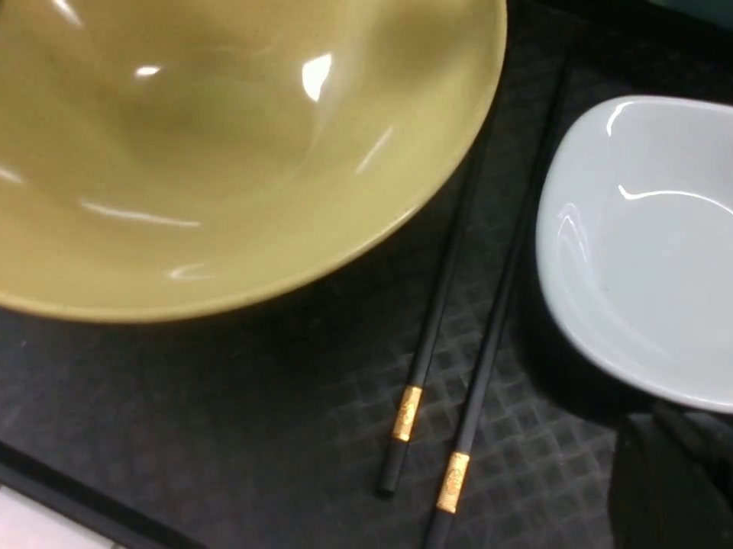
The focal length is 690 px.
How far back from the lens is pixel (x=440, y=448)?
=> about 25.3 centimetres
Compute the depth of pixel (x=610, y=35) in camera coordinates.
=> about 33.5 centimetres
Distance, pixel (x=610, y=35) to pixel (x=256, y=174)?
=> about 18.5 centimetres
